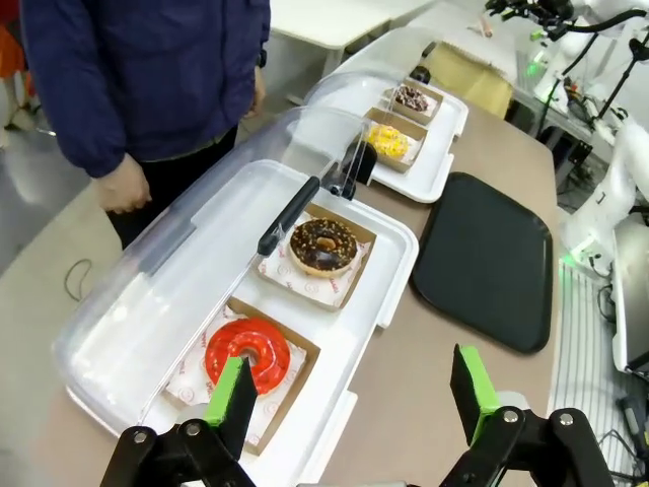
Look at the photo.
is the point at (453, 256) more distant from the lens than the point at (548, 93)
no
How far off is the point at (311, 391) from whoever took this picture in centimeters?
40 centimeters
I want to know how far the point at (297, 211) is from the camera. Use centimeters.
30 centimeters
